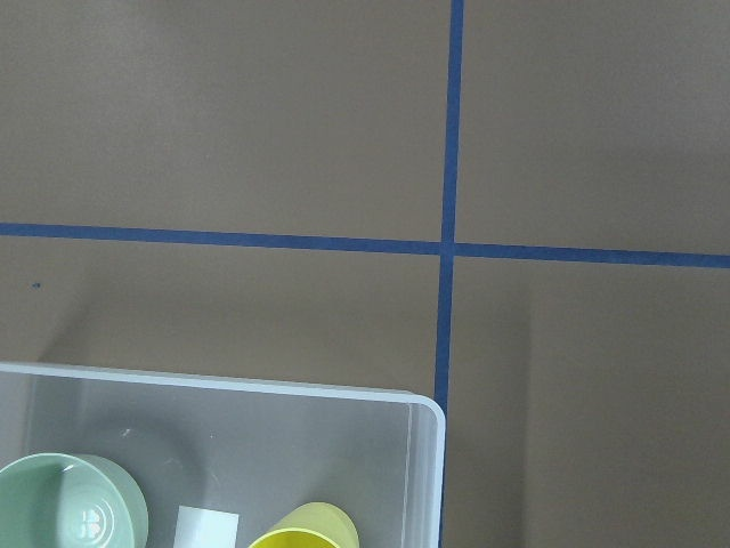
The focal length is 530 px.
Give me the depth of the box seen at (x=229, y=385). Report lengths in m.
0.299
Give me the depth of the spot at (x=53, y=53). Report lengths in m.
0.433
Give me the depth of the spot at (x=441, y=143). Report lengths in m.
0.403
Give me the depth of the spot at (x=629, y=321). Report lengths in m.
0.380
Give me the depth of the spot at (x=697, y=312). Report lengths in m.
0.378
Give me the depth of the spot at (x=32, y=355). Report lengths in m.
0.408
